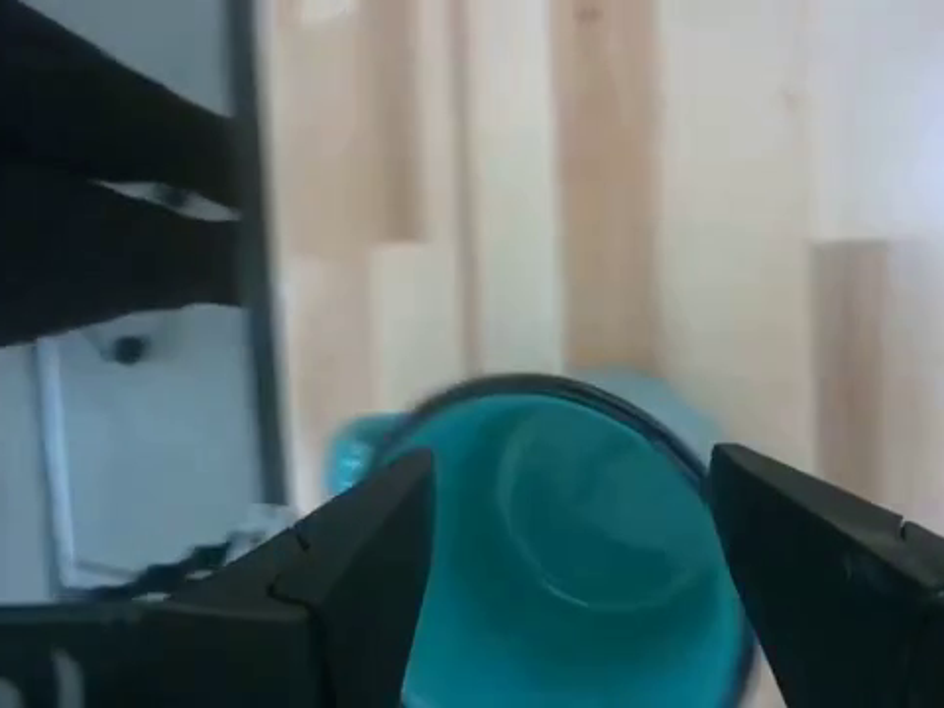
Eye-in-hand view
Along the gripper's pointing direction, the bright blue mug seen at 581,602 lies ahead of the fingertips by 102mm.
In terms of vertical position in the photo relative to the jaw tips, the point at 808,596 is further down.
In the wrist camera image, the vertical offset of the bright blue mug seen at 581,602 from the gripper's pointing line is 121mm down.
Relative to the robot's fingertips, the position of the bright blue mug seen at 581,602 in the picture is lower.
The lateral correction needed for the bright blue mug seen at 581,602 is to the right.
